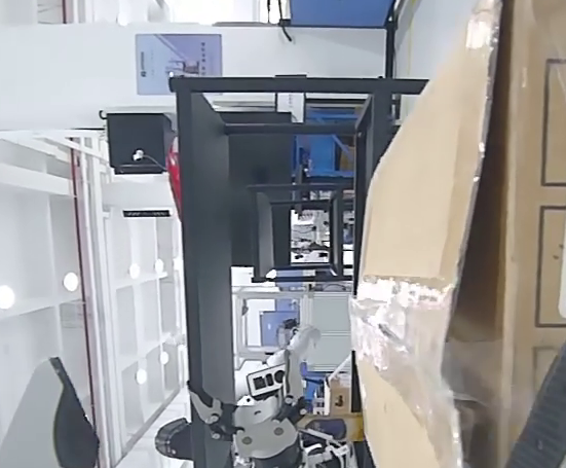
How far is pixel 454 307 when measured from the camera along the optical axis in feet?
0.49

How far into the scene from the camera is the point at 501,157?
0.14 metres

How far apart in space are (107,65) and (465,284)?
4590 mm

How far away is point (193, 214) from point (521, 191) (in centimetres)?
81.6

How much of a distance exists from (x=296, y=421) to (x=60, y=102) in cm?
433.6

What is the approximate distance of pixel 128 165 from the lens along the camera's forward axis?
4.39 m

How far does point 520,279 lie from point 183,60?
4450 millimetres

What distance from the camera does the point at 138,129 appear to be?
14.265 feet

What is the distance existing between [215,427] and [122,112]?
415.8 centimetres

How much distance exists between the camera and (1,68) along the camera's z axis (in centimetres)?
430.3

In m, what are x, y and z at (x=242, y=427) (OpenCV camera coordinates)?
(-0.050, 0.228, 0.555)

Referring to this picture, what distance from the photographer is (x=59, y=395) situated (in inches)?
4.00

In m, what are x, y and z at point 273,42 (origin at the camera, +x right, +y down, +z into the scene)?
(-0.087, -1.499, 4.285)

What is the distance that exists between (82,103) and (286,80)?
3.86 m

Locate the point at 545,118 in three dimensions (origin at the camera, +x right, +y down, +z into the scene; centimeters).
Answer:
(7.1, -3.1, 13.4)

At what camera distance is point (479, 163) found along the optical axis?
0.461ft

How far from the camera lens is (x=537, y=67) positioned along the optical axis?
13.5 cm

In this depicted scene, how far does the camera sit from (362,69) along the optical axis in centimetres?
430.4
